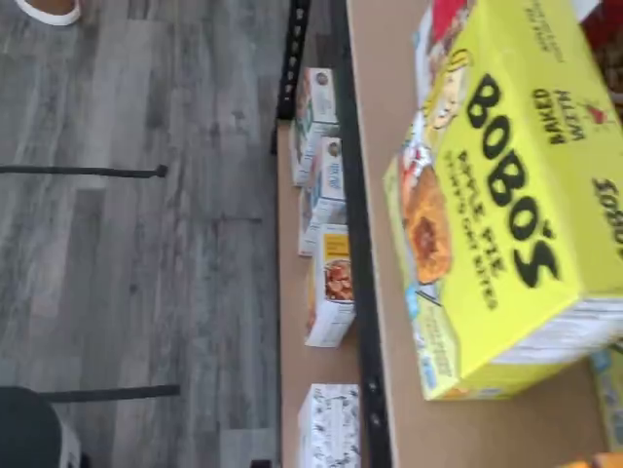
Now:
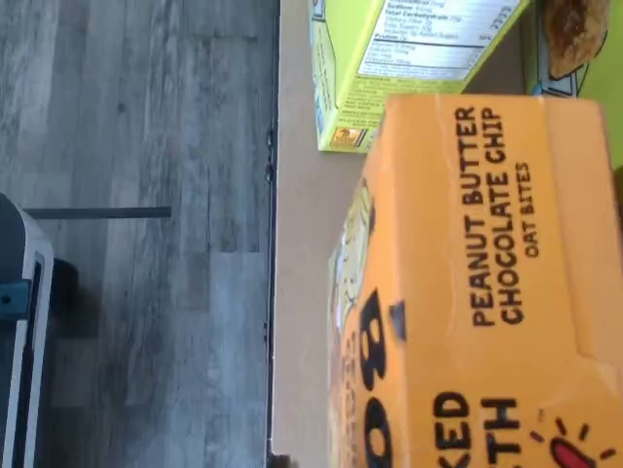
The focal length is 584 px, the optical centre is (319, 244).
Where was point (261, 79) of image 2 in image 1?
[265, 257]
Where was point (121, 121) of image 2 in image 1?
[132, 301]
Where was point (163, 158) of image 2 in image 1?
[173, 336]
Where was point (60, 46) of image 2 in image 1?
[75, 232]
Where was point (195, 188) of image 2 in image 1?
[204, 365]
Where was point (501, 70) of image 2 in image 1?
hidden
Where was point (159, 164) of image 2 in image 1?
[169, 342]
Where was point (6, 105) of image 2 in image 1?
[19, 289]
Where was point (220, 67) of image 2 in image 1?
[227, 247]
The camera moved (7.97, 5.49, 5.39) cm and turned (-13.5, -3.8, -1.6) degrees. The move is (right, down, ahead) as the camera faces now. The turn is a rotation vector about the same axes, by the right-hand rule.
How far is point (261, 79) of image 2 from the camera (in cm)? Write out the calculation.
In image 1: (265, 257)
Lens distortion: small
Without the rotation = (265, 257) rotated by (13.5, 3.8, 1.6) degrees = (305, 117)
Shift in x = 305 - 261 = 44 px
Pixels from centre = 305 - 319 = -14 px
Depth = (focal length * move right - pixels from centre * move ahead) / shift = (584 * 7.97 - (-14) * 5.39) / 44 = (4654.48 - (-75.46)) / 44 = 4729.94 / 44 = 107.5 cm
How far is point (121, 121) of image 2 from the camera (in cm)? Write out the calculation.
In image 1: (132, 301)
Lens distortion: small
Without the rotation = (132, 301) rotated by (13.5, 3.8, 1.6) degrees = (173, 158)
Shift in x = 173 - 121 = 52 px
Pixels from centre = 173 - 319 = -146 px
Depth = (focal length * move right - pixels from centre * move ahead) / shift = (584 * 7.97 - (-146) * 5.39) / 52 = (4654.48 - (-786.94)) / 52 = 5441.42 / 52 = 104.6 cm
